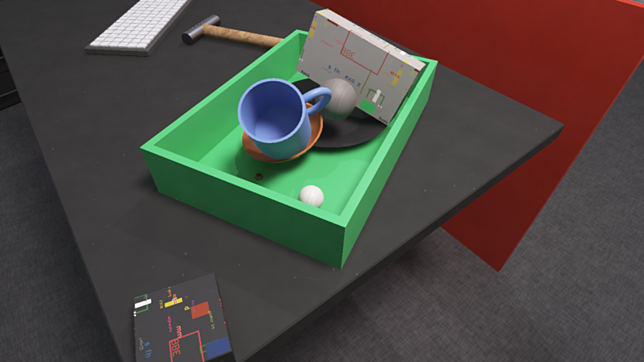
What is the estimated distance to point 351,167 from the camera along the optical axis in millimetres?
516

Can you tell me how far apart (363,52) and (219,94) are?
8.25 inches

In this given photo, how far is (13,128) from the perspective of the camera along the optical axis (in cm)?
158.3

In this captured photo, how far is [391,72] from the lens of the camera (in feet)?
1.676

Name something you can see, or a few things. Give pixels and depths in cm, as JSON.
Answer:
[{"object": "hammer", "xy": [226, 34], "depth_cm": 78.4}, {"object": "ball", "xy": [311, 196], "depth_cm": 43.6}, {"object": "box", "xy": [359, 64], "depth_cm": 52.5}]

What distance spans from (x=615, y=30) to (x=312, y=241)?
673 mm

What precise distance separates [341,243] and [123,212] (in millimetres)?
278

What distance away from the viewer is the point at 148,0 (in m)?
0.921

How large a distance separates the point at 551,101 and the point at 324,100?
0.589 meters

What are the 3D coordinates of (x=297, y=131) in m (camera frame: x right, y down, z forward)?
(-0.027, -0.056, 0.414)

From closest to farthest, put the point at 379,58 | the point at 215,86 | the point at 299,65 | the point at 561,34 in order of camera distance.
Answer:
the point at 379,58 < the point at 299,65 < the point at 215,86 < the point at 561,34

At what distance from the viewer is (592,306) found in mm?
1050

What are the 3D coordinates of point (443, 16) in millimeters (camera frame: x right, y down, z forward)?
(297, -403, 900)

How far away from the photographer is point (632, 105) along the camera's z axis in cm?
181.1

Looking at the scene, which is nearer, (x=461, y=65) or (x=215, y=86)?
(x=215, y=86)

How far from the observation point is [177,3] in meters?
0.911

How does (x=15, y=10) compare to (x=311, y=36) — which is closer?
(x=311, y=36)

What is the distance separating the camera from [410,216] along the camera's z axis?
18.04 inches
